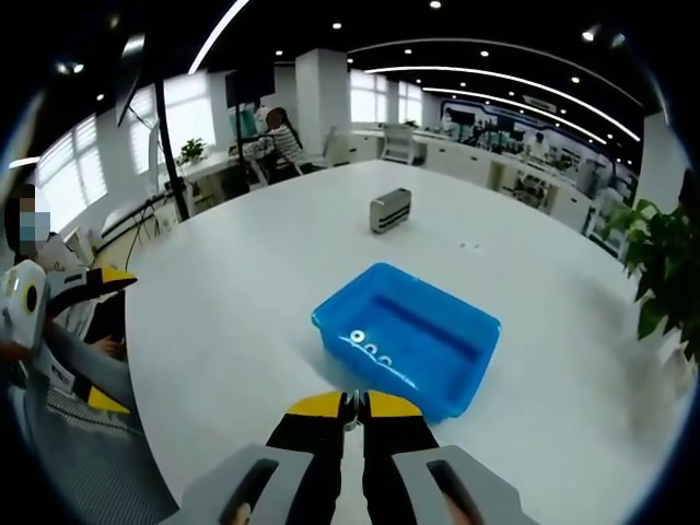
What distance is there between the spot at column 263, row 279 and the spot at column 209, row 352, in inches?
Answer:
about 5.7 inches
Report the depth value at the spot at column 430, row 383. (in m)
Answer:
about 0.212 metres
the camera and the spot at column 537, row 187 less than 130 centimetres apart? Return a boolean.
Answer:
false
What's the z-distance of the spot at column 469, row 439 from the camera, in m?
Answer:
about 0.162 metres
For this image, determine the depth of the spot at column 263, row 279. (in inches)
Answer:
about 13.6 inches
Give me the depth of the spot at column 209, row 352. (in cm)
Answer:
about 23.7 centimetres
